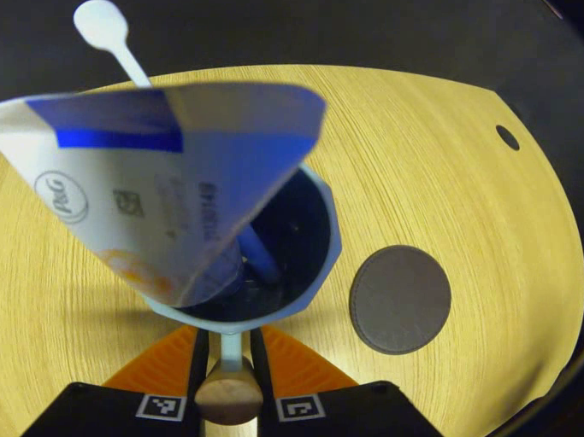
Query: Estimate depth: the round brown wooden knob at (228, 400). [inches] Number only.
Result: 2.7
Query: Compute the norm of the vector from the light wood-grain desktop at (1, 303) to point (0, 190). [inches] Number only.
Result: 7.6
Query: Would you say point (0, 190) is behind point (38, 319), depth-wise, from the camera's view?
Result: Yes
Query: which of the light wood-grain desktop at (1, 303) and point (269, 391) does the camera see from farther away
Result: light wood-grain desktop at (1, 303)
